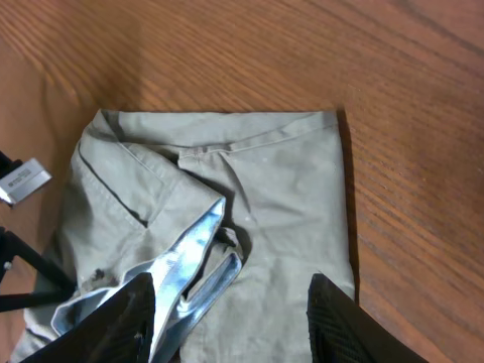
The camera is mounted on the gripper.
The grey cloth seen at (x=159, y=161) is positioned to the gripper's left.
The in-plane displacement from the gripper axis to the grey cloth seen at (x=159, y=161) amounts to 2.6 inches to the left and 1.3 inches down.
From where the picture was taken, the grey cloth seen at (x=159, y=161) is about 11.4 inches away.
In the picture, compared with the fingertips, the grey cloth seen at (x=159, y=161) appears higher.
